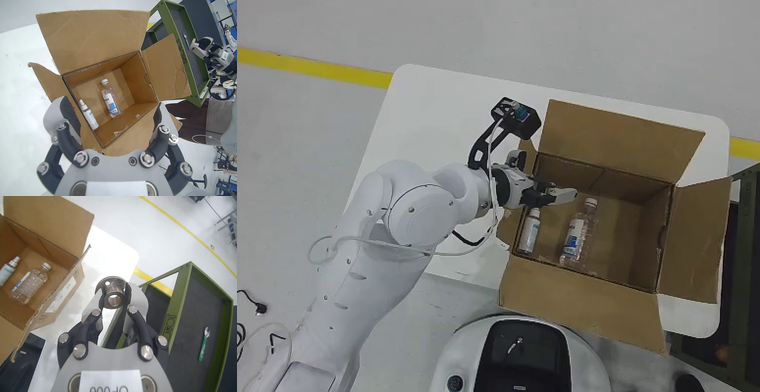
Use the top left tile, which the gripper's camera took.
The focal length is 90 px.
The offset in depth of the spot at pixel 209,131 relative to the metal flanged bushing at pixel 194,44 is 0.245m.
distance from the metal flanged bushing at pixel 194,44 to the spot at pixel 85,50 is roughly 0.370m
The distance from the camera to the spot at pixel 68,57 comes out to 0.202m.
